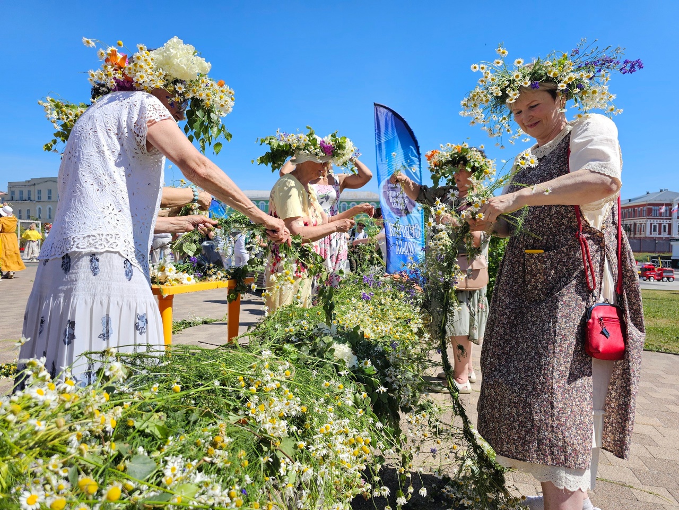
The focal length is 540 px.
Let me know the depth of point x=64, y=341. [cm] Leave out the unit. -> 171.1
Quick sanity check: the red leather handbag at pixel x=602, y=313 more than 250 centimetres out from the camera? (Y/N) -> N
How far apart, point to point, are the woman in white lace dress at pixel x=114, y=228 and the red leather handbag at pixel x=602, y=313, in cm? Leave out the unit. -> 165.7
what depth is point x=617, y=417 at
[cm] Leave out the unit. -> 188.1
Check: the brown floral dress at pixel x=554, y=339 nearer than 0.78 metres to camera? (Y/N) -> N
